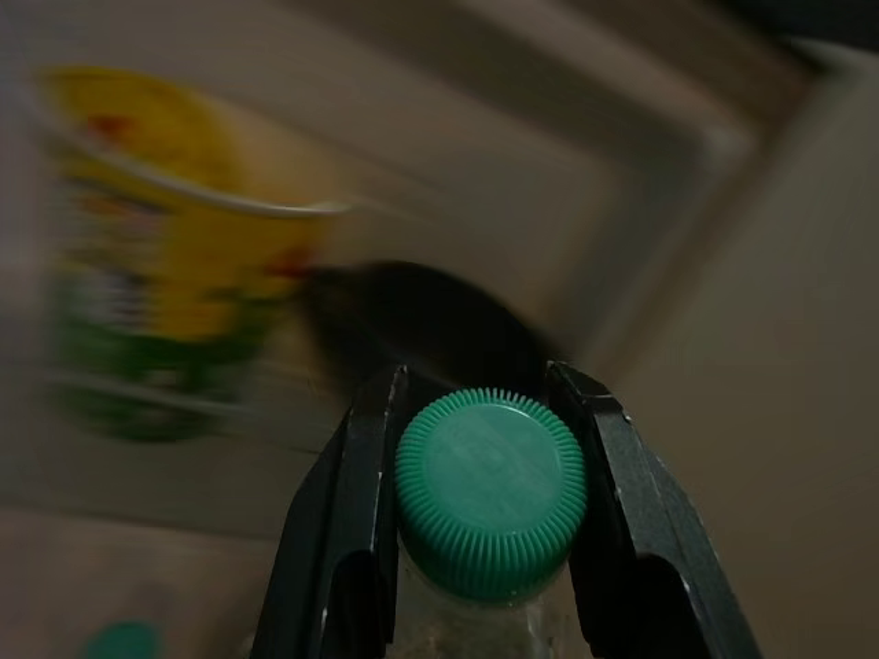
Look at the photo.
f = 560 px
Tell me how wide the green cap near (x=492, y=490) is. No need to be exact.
3 cm
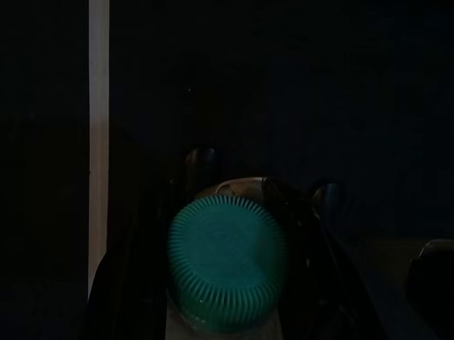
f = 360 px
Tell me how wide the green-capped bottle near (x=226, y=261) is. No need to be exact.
3 cm
